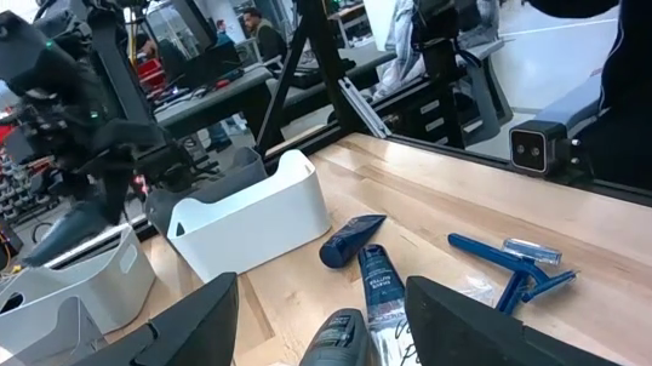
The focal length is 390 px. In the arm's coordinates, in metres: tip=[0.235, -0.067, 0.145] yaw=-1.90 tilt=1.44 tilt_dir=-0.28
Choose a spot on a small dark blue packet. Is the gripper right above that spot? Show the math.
Small dark blue packet: pixel (352, 236)
Where the gripper would land: below the picture
Error right in the picture ≈ 0.001 m
Error up in the picture ≈ 0.260 m
Picture right, in the arm's axes = (cos(yaw), sin(yaw)) = (cos(-1.90), sin(-1.90)) = (-0.323, -0.946)
Picture up, in the arm's axes = (-sin(yaw), cos(yaw)) = (0.946, -0.323)
Move = error right × picture right + error up × picture up = 0.001 × (-0.323, -0.946) + 0.260 × (0.946, -0.323) = (0.246, -0.085) m
New position = tip + move = (0.235, -0.067) + (0.246, -0.085) = (0.481, -0.152) m
Length of the move = √(0.246² + (-0.085)²) = 0.260 m
Lined up (within 0.02 m)? 0.260 ≥ 0.02, so no
